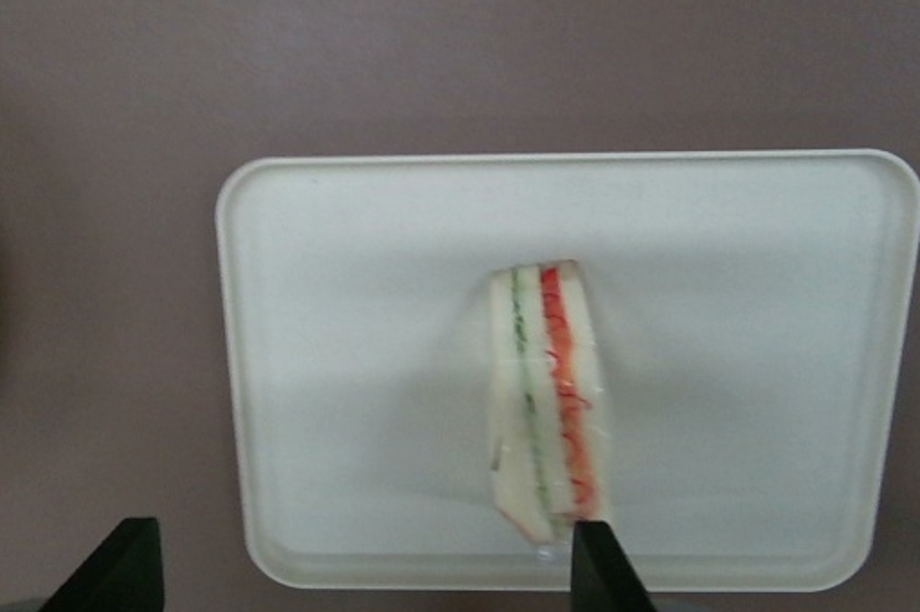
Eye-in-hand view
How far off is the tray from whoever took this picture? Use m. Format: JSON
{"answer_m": 0.417}
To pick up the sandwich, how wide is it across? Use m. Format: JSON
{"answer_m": 0.059}
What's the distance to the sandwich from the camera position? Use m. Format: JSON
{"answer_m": 0.345}
